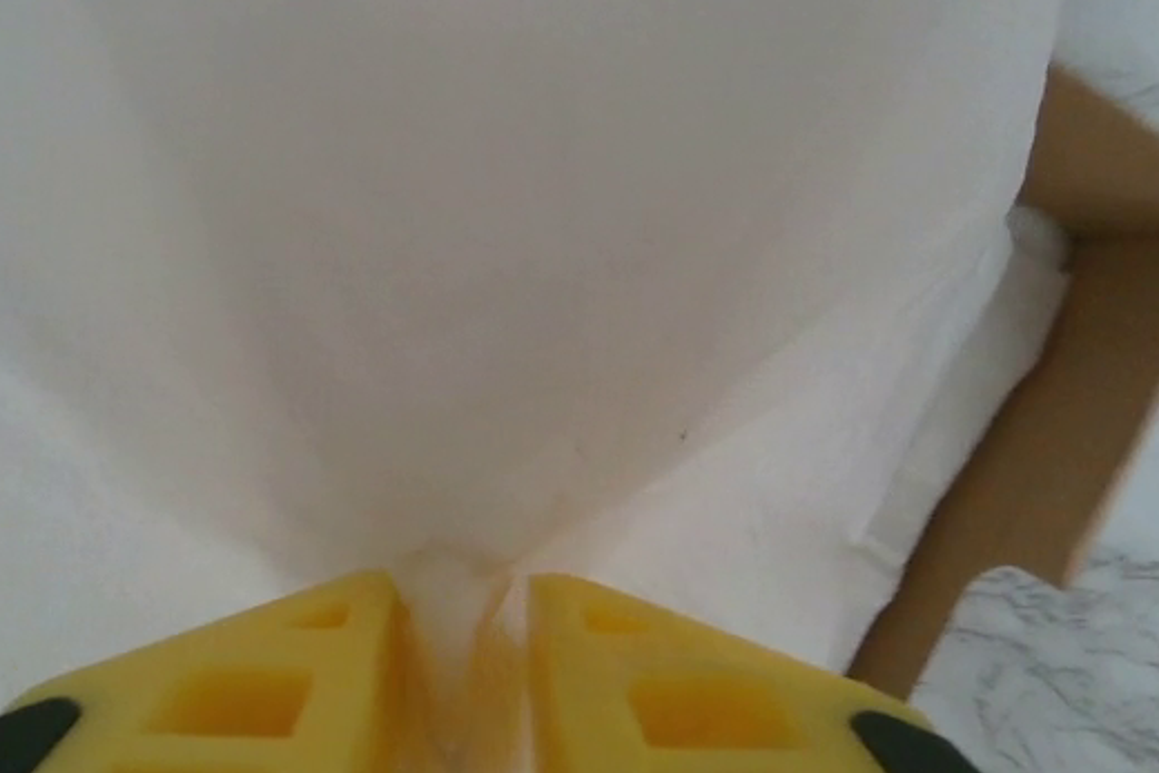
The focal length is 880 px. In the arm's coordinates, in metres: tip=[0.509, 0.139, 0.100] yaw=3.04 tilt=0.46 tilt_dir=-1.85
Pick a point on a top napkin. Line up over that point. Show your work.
Top napkin: at (464, 217)
Going straight down, the gripper lands at: (460, 575)
Gap right in the picture ~ 0.001 m
Gap up in the picture ~ 0.044 m
Picture right, in the arm's axes = (cos(yaw), sin(yaw)) = (cos(3.04), sin(3.04)) = (-0.995, 0.101)
Picture up, in the arm's axes = (-sin(yaw), cos(yaw)) = (-0.101, -0.995)
Move = gap right * picture right + gap up * picture up = 0.001 * (-0.995, 0.101) + 0.044 * (-0.101, -0.995) = (-0.005, -0.044) m
Goal = tip + move = (0.509, 0.139) + (-0.005, -0.044) = (0.504, 0.095) m
Distance to move = sqrt((-0.005)**2 + (-0.044)**2) = 0.044 m
Lined up already (within 0.02 m)? 0.044 >= 0.02, so no
